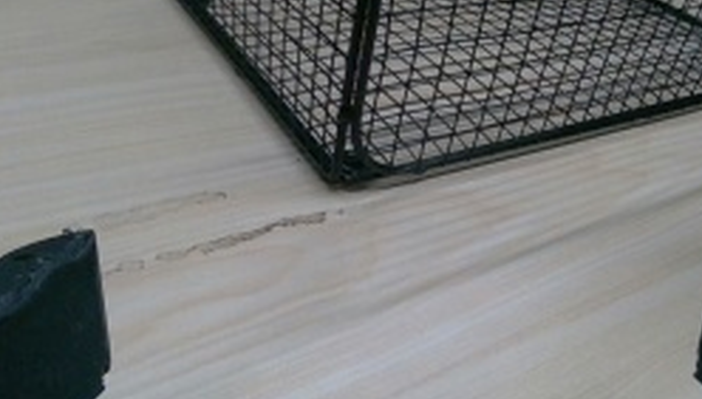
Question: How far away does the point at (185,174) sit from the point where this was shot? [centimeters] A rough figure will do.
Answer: 24 centimeters

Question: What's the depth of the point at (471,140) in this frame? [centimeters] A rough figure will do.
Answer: 28 centimeters

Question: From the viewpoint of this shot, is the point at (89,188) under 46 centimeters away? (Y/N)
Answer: Y

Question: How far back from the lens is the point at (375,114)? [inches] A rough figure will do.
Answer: 11 inches

